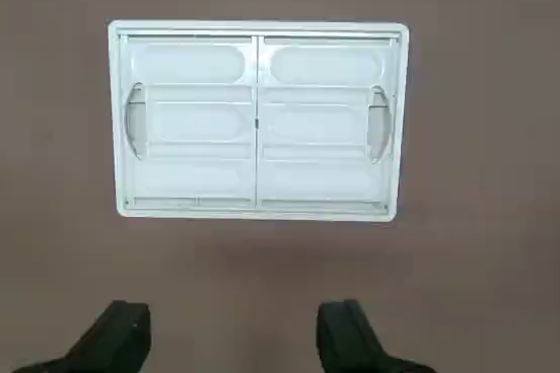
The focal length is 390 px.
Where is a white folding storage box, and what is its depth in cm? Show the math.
Location: (251, 120)
Endpoints: (113, 117), (402, 122)
Apparent size = sqrt((402 - 113)**2 + (122 - 117)**2) = 289 px
Physical size ~ 41.9 cm
Depth = focal length * physical size / apparent size = 390 * 41.9 / 289 = 56.5 cm
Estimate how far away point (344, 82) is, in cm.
56.3
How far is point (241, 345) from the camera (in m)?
0.665
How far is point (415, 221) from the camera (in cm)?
61.9
